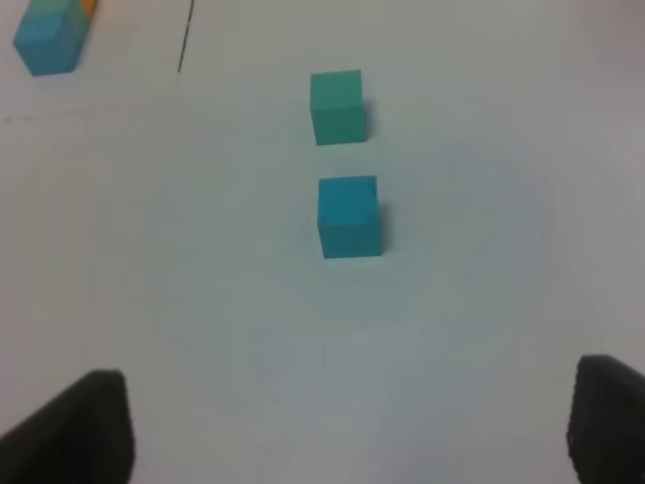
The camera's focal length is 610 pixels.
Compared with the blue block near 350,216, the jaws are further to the left in the image.
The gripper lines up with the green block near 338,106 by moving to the right.
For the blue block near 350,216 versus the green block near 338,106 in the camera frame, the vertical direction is down.
